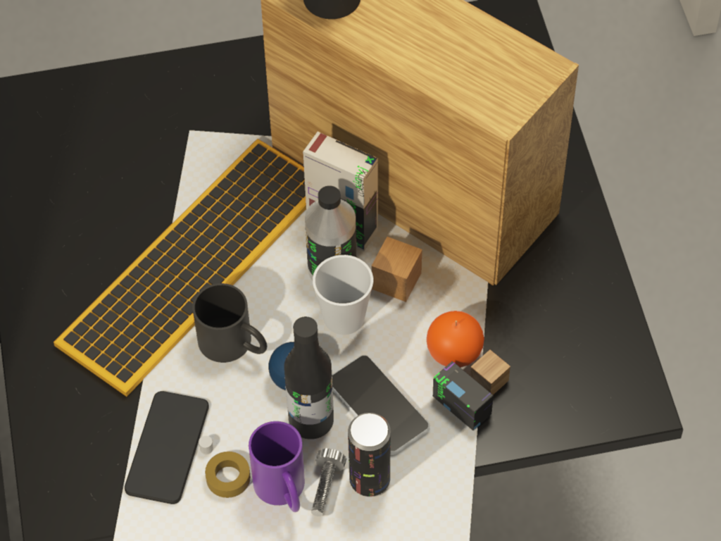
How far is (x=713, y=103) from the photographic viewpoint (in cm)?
372.9

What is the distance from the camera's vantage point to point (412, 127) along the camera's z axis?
2.46 metres

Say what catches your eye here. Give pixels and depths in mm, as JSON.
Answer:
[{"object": "cap", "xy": [205, 445], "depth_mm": 2459}]

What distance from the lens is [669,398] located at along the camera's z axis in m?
2.52

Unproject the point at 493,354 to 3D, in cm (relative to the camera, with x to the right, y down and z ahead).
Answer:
(17.7, 11.1, 251.1)

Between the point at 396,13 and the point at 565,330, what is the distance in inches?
19.26

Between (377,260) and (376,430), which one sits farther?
(377,260)

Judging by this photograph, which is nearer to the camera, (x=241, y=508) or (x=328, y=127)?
(x=241, y=508)

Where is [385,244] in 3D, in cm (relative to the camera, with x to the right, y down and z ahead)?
(3.4, -3.5, 258.4)

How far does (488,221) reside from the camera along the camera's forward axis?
8.212 ft

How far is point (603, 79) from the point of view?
3765 millimetres

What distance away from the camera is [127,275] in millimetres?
2609

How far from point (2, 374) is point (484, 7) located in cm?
113.9

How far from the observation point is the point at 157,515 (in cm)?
242.6

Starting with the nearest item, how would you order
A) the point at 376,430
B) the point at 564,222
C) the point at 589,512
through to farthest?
1. the point at 376,430
2. the point at 564,222
3. the point at 589,512

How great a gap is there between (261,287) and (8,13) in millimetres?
1493

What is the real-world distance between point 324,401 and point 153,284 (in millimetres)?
334

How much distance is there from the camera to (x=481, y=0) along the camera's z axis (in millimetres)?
2905
